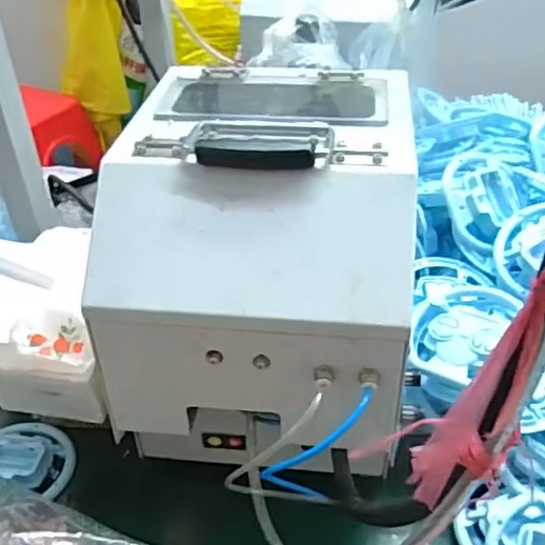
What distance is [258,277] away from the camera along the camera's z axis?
0.425m

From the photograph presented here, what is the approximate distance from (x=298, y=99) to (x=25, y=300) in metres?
0.267

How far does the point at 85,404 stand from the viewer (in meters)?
0.499

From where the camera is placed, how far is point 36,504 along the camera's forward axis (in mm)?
477

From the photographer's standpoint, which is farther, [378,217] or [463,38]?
[463,38]

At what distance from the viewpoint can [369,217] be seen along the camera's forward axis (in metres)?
0.422

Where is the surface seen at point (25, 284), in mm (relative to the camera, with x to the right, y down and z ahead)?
(-188, 9, 498)

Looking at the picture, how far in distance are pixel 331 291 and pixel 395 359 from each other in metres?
0.061

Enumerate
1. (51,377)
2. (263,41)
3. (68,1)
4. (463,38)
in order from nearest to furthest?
1. (51,377)
2. (263,41)
3. (463,38)
4. (68,1)

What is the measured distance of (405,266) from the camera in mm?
413

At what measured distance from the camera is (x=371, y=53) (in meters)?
0.652

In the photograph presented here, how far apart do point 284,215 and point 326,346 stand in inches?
3.58

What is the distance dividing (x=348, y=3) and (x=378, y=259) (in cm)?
50.6

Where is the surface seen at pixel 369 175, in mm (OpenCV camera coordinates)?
(64, -64, 435)

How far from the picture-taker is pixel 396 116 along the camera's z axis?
1.667 ft

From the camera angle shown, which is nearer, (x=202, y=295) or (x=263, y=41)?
(x=202, y=295)

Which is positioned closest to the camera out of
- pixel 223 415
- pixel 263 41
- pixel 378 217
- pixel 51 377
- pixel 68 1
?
pixel 378 217

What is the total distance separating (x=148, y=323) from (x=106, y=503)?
0.675ft

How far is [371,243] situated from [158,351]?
0.162m

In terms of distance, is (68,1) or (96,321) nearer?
(96,321)

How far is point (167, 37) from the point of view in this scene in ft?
2.778

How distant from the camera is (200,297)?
0.429 metres

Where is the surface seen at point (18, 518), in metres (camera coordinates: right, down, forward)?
(-0.180, 0.174, 0.453)
